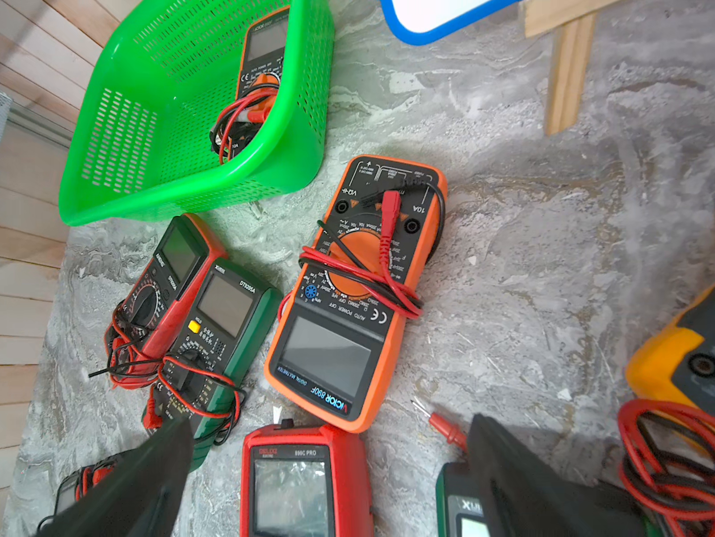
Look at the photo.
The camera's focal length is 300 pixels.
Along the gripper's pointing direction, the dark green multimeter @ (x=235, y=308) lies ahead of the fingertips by 167 mm.
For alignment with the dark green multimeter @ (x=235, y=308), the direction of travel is left.
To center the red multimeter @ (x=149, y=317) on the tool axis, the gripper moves 206 mm to the left and 111 mm down.
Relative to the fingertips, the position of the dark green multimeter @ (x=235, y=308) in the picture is higher.
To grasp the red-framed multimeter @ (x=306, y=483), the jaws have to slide left.
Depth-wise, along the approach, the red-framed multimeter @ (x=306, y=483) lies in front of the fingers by 45 mm.
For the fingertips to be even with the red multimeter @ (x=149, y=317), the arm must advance 210 mm.
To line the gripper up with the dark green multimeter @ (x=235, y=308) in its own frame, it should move 91 mm to the left and 69 mm down.
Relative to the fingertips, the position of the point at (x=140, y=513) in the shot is lower.
